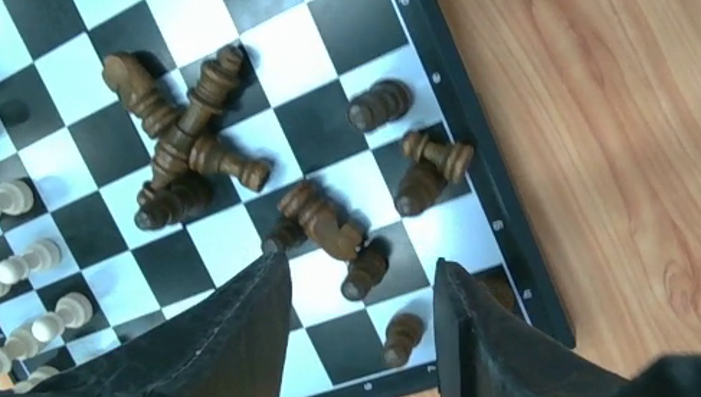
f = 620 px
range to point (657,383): 1.3 in.
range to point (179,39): 10.3 in.
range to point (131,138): 11.0 in.
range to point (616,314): 10.2 in.
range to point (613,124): 9.5 in.
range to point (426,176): 9.3 in.
